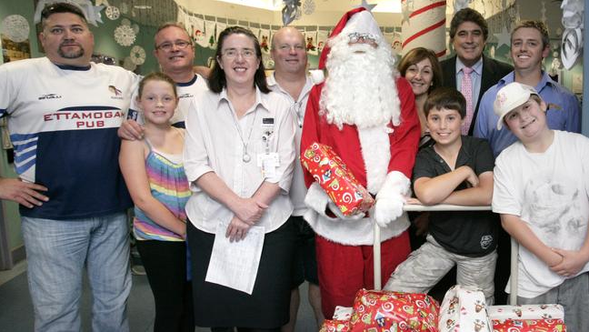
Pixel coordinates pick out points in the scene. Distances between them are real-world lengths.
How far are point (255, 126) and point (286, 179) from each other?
12.4 inches

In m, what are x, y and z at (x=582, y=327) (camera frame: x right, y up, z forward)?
(1.32, -0.74, 2.11)

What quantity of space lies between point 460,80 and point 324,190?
1603mm

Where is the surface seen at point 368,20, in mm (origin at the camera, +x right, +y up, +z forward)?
(448, 880, 2771)

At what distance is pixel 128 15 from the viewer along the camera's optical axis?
12.9 feet

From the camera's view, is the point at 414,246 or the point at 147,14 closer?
the point at 414,246

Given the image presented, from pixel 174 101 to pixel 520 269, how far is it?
6.50 ft

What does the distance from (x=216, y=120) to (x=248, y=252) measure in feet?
2.28

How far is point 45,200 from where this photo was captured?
244 cm

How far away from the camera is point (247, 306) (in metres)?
2.36

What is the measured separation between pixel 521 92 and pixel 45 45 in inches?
95.5

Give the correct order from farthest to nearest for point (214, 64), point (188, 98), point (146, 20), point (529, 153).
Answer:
point (146, 20), point (188, 98), point (214, 64), point (529, 153)

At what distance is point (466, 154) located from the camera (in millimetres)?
2309

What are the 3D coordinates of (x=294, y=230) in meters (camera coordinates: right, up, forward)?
(0.00, -0.35, 2.50)

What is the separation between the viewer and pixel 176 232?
8.15ft

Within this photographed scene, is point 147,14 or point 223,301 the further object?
point 147,14

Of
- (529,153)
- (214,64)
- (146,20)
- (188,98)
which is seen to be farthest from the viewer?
(146,20)

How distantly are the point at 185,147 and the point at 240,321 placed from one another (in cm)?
94

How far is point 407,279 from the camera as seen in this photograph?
237 centimetres

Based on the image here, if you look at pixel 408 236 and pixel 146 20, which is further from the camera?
pixel 146 20

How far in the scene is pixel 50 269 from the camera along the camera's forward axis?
2475 millimetres

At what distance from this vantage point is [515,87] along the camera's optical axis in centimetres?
208

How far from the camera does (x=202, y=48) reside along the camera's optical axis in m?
6.20
